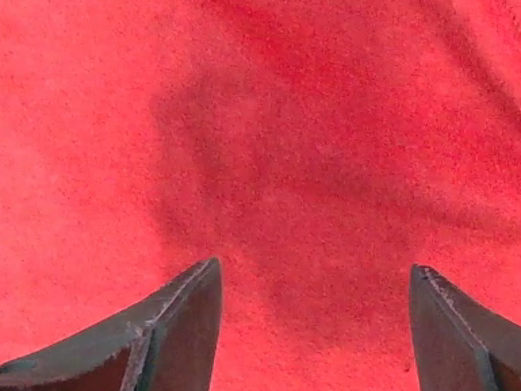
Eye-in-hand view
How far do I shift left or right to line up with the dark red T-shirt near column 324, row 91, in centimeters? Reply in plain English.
Measured sideways from the fingers, the position of the dark red T-shirt is 0.3 cm to the right.
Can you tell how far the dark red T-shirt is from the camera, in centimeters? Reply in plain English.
The dark red T-shirt sits 14.1 cm from the camera.
